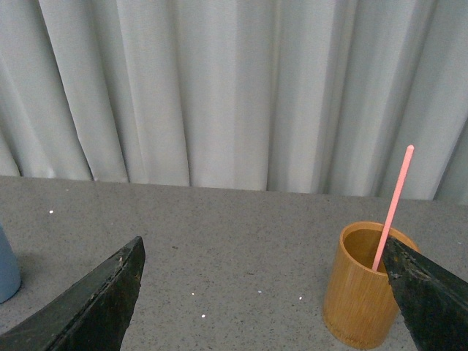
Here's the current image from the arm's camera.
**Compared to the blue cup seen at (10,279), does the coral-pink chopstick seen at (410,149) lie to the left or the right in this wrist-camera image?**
Right.

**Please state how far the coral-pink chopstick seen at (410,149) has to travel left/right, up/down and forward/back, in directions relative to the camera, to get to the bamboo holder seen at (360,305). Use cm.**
Left 6.3 cm; down 16.6 cm; back 1.6 cm.

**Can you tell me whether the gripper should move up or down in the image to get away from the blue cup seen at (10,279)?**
Up.

